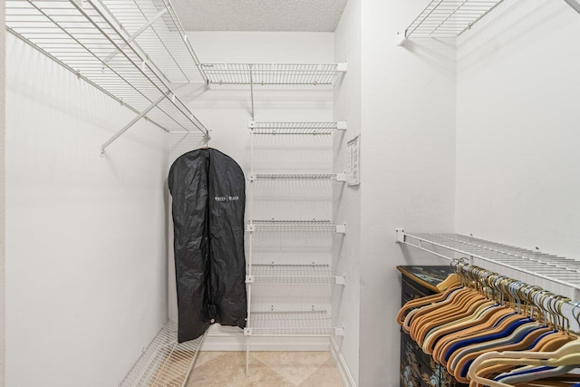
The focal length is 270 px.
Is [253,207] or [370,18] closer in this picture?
[370,18]

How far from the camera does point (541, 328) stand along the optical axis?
79 centimetres

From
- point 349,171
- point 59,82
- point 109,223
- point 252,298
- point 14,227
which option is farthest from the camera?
point 252,298

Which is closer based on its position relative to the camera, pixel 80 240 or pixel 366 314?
pixel 80 240

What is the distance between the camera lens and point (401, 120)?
5.38 feet

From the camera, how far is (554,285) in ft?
3.34

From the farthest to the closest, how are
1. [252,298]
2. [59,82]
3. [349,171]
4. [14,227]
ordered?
[252,298] > [349,171] > [59,82] > [14,227]

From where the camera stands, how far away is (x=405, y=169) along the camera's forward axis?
5.40 feet

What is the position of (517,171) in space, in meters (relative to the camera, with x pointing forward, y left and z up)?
(1.23, -1.03, 0.10)

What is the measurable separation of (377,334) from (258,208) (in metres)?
1.30

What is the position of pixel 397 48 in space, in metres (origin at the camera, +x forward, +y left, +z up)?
(1.63, -0.65, 0.88)

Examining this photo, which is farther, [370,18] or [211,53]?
[211,53]

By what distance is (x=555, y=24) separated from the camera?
1.05 m

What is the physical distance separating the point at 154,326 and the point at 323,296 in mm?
1351

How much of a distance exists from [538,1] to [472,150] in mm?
682

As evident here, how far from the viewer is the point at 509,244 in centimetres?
126

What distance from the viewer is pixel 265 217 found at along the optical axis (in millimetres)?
2359

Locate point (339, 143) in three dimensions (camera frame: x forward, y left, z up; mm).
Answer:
(2158, -394, 398)

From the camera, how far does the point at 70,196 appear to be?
3.66 ft

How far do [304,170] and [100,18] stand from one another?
163cm

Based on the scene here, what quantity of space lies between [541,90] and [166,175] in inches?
93.8

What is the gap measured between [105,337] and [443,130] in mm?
2196

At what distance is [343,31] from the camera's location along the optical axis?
6.81ft
